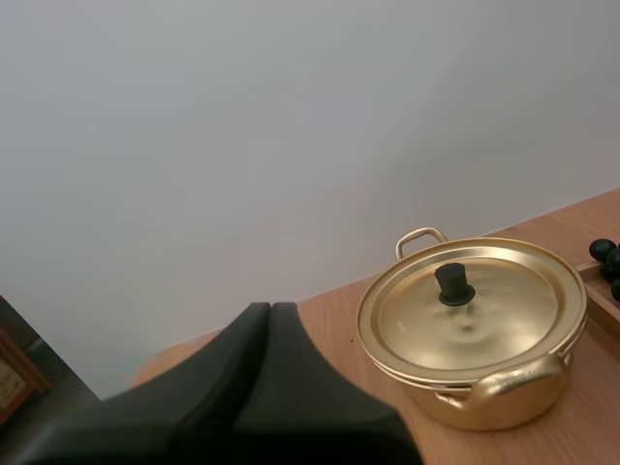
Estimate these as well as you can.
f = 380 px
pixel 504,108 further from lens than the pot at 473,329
yes
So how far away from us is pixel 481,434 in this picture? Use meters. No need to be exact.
about 0.27 m
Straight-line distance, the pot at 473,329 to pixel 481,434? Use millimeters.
about 79 mm
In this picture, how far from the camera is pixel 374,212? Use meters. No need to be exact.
about 0.49 m
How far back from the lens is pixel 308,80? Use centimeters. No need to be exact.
about 42 cm
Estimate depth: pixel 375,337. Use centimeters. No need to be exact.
about 30 cm
